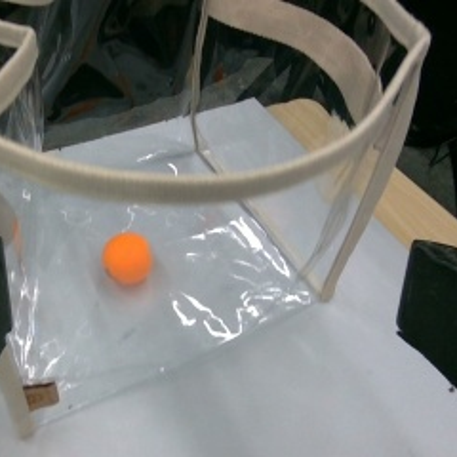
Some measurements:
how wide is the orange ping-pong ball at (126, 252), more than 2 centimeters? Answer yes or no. Yes.
